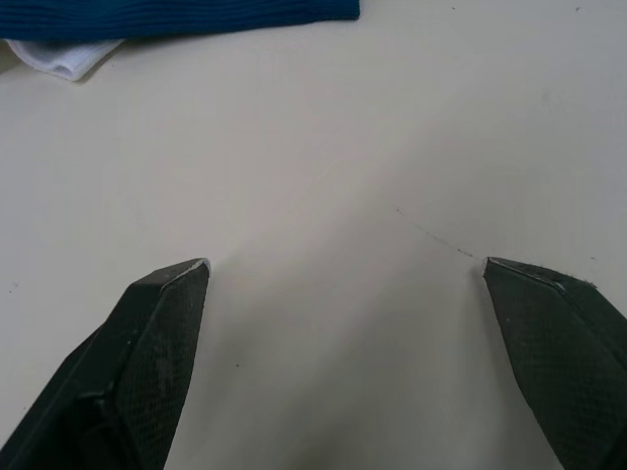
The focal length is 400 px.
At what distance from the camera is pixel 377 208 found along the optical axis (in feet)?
0.39

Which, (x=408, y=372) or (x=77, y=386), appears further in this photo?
(x=408, y=372)

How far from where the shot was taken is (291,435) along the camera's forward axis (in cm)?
9.1

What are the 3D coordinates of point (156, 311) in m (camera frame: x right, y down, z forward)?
(-0.027, 0.013, 0.068)

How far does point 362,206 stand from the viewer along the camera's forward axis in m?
0.12

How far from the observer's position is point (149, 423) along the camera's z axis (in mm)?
64

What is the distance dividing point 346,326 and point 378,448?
28 mm

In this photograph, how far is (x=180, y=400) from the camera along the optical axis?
78 mm

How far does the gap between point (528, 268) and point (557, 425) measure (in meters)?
0.03

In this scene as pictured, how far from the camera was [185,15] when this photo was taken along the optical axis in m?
0.16

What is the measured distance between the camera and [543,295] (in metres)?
0.07

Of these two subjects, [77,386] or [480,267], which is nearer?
[77,386]

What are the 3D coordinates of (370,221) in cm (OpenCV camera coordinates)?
(1.7, -0.4, 11.6)

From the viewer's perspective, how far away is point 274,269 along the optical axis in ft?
0.36

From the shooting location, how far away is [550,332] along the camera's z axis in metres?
0.07

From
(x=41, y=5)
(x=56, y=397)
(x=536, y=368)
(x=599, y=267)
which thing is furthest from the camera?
(x=41, y=5)

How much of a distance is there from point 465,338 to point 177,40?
0.15m

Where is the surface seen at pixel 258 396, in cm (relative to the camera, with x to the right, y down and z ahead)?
(-1.3, 3.8, 9.5)

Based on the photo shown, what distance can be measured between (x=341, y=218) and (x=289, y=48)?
0.08 meters

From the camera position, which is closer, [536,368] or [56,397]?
[56,397]

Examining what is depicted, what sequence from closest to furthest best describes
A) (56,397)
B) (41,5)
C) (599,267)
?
(56,397) → (599,267) → (41,5)

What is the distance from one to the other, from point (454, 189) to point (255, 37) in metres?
0.10
